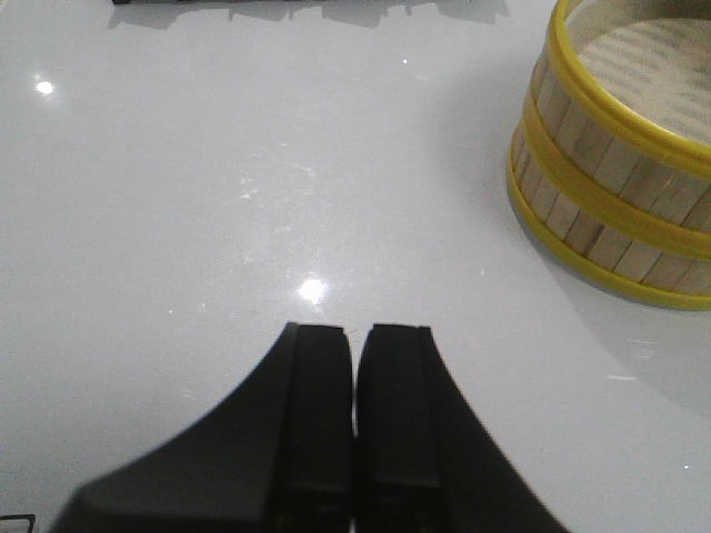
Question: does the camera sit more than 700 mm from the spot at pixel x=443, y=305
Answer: no

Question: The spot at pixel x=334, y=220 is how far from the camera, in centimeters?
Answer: 40.6 cm

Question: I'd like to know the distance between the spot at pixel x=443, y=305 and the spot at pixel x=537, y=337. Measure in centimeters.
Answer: 6.1 cm

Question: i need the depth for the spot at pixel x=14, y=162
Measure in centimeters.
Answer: 44.5 cm

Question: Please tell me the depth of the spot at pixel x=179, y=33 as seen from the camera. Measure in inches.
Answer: 21.6 in

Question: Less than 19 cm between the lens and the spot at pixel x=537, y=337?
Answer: no

